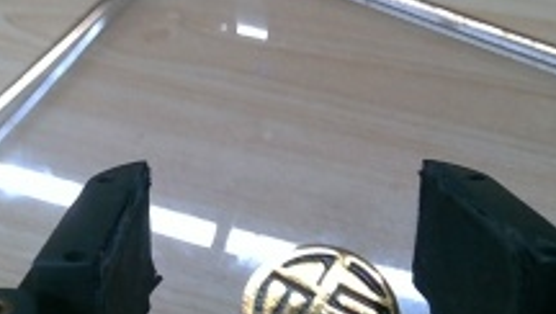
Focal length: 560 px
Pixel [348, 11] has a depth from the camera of twenty-one centimetres.
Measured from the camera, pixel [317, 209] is sixteen centimetres away.
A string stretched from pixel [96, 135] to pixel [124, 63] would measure three centimetres.
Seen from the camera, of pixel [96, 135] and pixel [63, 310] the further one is pixel [96, 135].
